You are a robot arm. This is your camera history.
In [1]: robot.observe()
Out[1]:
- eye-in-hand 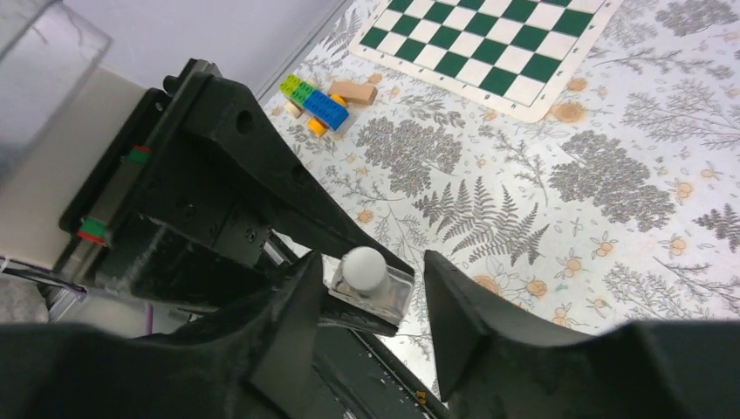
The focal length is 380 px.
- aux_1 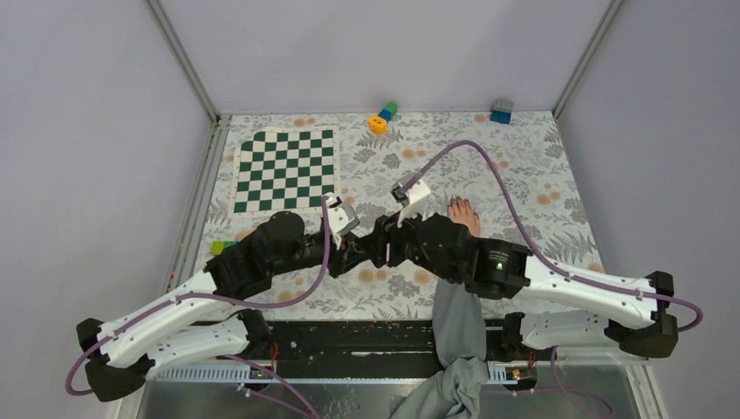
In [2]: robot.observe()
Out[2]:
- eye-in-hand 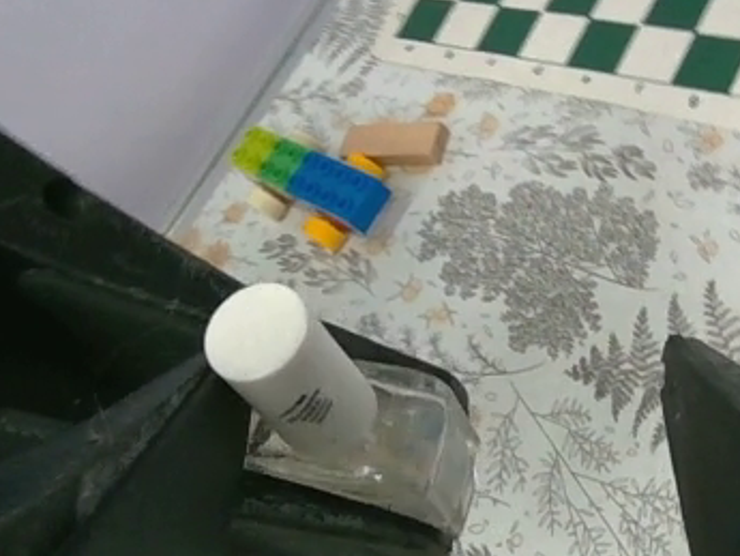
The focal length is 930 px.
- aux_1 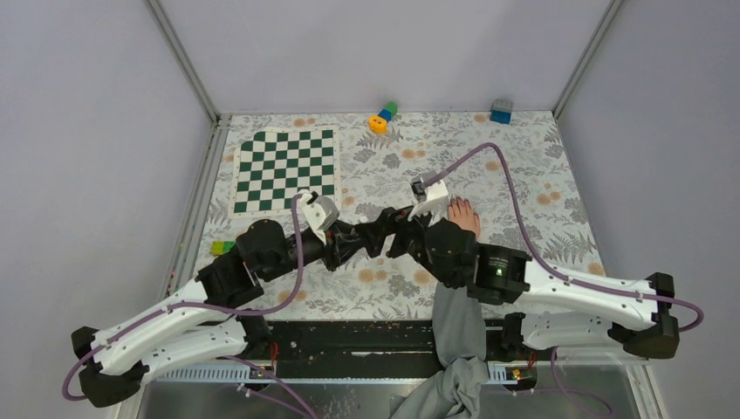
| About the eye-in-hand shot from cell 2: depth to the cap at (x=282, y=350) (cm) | 13 |
